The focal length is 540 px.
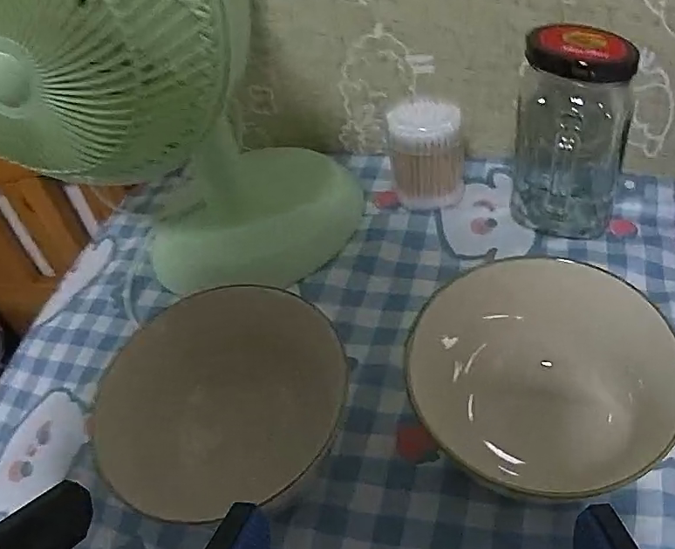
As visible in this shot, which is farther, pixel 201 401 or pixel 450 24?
pixel 450 24

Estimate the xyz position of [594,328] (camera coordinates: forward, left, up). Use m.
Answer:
(0.243, -0.126, -0.024)

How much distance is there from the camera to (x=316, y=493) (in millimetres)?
259

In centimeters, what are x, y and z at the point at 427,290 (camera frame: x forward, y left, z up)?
(34.7, -5.8, -1.0)

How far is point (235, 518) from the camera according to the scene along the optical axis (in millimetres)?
104

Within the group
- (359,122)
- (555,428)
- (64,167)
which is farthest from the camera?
(359,122)

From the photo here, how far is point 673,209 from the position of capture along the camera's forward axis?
366 mm

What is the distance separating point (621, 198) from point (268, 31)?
316 millimetres

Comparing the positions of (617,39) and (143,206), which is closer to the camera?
(617,39)

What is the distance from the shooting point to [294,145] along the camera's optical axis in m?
0.492

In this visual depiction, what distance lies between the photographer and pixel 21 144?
0.257 metres

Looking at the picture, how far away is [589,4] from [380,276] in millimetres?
250

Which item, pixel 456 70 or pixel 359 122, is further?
pixel 359 122

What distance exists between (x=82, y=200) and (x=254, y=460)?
20.27 inches

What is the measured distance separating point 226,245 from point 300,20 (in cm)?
19.1

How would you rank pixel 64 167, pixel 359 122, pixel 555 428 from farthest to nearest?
1. pixel 359 122
2. pixel 64 167
3. pixel 555 428

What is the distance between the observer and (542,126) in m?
0.302

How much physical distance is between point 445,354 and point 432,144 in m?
0.177

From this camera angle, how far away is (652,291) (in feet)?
1.021

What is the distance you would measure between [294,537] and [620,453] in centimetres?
16.3

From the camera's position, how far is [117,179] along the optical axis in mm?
302

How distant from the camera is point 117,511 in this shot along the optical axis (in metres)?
0.272

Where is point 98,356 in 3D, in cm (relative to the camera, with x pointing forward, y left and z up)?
(36.1, 17.5, -5.2)
